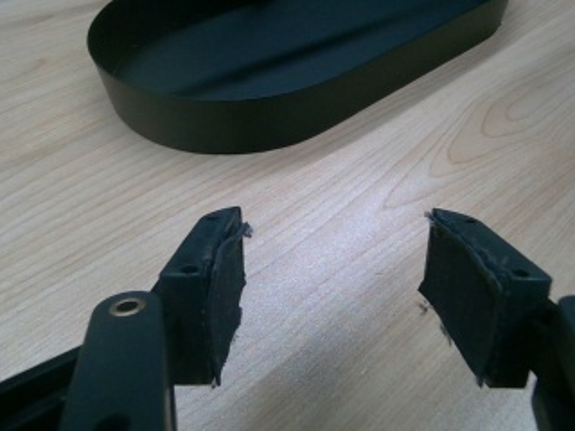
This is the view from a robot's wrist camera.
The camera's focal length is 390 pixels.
Prompt: How far away from the viewer does the surface at (x=13, y=140) sit? Answer in a sentence.
Response: Relative to the camera, the surface at (x=13, y=140) sits at a depth of 7.8 inches.

Prompt: The surface at (x=345, y=363) is less than 3 inches from camera, true?
Response: no

Prompt: Looking at this photo, what's the depth of the surface at (x=504, y=333)? Answer in a sentence.
Response: Looking through the camera, the surface at (x=504, y=333) is about 2.8 inches away.

Prompt: Is the surface at (x=462, y=309) farther from the camera than the surface at (x=248, y=218)?
Response: no

Prompt: what is distance of the surface at (x=556, y=31) to the camera
Answer in a sentence.
Response: The image puts the surface at (x=556, y=31) at a depth of 10.4 inches.

Prompt: What depth would a depth sensor at the camera report for the surface at (x=568, y=320)? Tell me briefly.
Response: The camera depth at the surface at (x=568, y=320) is 2.4 inches.

Prompt: Please estimate how far the surface at (x=556, y=31) lies from the surface at (x=248, y=218). Answer in a sentence.
Response: In the real scene, the surface at (x=556, y=31) and the surface at (x=248, y=218) are separated by 10.2 inches, point to point.

